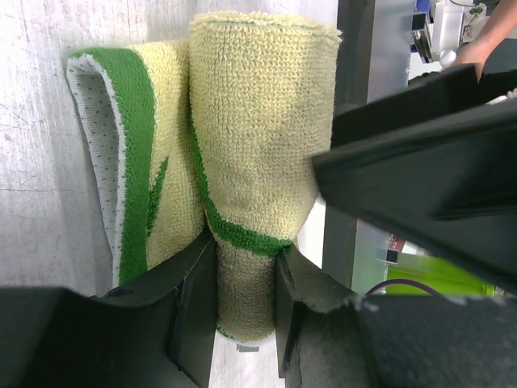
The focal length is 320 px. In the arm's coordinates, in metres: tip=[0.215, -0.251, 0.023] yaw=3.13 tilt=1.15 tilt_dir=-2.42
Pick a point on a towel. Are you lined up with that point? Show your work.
Towel: at (130, 92)
Going straight down, the gripper lands at: (218, 227)
Error right in the image ≈ -0.060 m
Error up in the image ≈ 0.059 m
Image right, in the arm's axes = (cos(yaw), sin(yaw)) = (cos(3.13), sin(3.13)) = (-1.000, 0.012)
Image up, in the arm's axes = (-sin(yaw), cos(yaw)) = (-0.012, -1.000)
Move = error right × image right + error up × image up = -0.060 × (-1.000, 0.012) + 0.059 × (-0.012, -1.000) = (0.059, -0.060) m
Goal = tip + move = (0.215, -0.251) + (0.059, -0.060) = (0.274, -0.311) m
Length of the move = √(0.059² + (-0.060)²) = 0.084 m
Lined up (within 0.02 m)? 0.084 ≥ 0.02, so no
